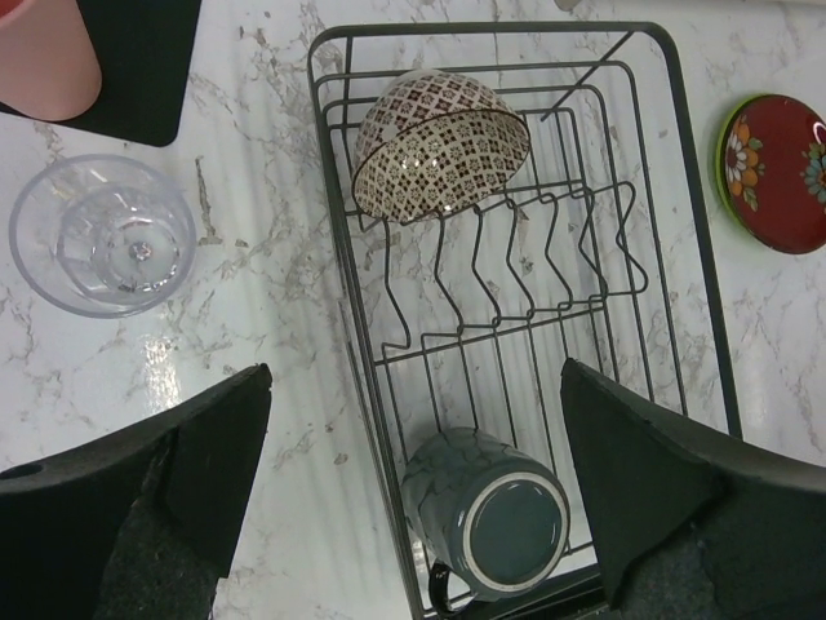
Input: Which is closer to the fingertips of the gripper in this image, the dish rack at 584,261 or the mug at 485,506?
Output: mug
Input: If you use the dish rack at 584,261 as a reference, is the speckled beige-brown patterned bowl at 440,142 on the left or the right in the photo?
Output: left
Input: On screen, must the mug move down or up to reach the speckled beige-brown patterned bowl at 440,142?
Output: up
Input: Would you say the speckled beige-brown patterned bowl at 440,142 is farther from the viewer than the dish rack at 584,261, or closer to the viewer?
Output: closer
